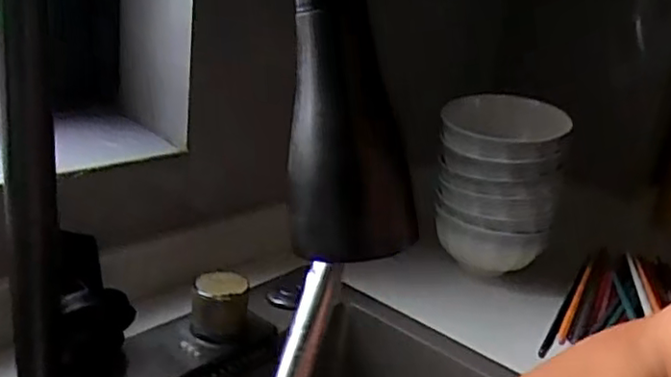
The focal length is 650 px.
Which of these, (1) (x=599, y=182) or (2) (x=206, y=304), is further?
(1) (x=599, y=182)

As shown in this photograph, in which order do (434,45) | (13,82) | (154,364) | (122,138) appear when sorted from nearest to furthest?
(13,82)
(154,364)
(122,138)
(434,45)

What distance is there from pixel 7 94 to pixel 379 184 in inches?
8.77

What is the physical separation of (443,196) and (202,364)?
291 mm

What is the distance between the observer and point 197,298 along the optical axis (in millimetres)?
525

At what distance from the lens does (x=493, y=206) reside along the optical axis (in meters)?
0.639

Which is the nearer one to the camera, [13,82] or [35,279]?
[13,82]

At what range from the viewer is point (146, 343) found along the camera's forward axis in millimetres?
519

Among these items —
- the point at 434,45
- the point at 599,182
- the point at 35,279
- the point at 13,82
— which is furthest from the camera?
the point at 599,182

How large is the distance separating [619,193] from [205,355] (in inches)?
27.17

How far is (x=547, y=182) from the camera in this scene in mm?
632

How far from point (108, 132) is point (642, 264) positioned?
1.666ft

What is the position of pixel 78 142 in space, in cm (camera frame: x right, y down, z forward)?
(-21.6, -3.8, 54.4)

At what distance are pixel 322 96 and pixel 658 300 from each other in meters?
0.481

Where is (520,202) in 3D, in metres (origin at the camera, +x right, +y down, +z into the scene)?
(0.181, 0.014, 0.635)

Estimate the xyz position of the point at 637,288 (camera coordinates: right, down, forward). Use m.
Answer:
(0.280, 0.092, 0.600)

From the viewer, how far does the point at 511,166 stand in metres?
0.618

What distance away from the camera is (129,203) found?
0.628m

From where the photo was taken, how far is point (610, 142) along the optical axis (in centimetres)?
90.7

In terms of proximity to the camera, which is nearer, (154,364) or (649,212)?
(154,364)

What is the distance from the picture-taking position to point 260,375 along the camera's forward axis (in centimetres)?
52.2

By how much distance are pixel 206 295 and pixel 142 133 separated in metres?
0.179

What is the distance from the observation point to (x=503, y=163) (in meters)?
0.615
